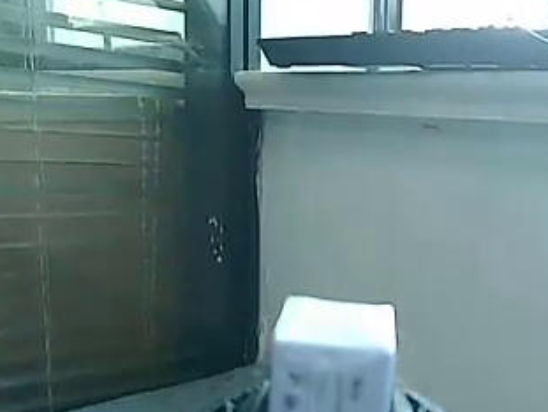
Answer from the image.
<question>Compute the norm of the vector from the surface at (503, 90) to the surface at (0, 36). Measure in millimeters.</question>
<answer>373</answer>
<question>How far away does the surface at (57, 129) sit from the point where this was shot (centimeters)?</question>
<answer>64.9</answer>
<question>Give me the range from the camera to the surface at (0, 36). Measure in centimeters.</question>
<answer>62.6</answer>
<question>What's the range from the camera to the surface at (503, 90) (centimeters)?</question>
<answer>47.8</answer>
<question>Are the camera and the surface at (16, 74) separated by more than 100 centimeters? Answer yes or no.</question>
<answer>No.</answer>
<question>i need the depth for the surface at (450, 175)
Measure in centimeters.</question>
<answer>56.3</answer>
